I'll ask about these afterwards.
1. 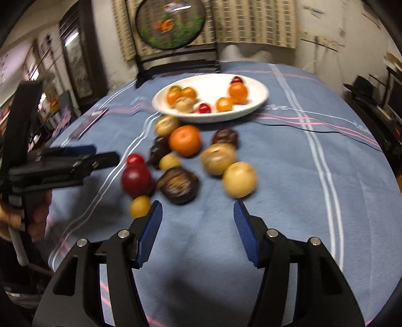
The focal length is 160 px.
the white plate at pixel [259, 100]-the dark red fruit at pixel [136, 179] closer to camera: the dark red fruit
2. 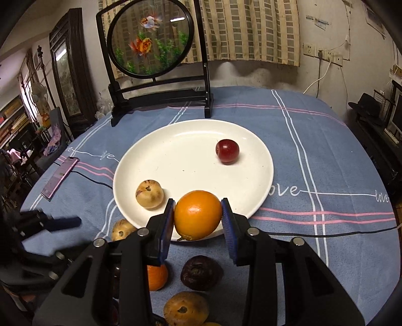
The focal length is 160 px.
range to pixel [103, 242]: 62 mm
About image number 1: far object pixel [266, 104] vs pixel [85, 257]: pixel [266, 104]
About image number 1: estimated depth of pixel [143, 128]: 294 mm
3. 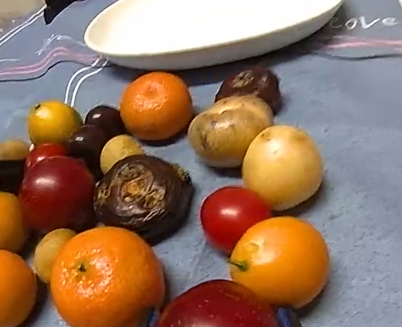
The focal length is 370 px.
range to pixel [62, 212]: 172 mm
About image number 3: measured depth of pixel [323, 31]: 293 mm
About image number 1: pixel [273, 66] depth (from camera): 502 mm
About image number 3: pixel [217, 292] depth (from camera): 98 mm
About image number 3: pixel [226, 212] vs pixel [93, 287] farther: pixel [226, 212]
